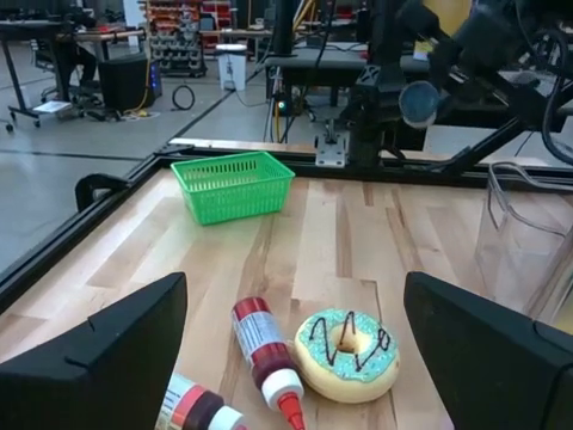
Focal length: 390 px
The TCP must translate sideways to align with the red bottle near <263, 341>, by one centimetre to the left.
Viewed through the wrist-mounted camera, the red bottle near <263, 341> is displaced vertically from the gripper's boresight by thirteen centimetres down.
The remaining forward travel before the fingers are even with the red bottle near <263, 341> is fifteen centimetres.
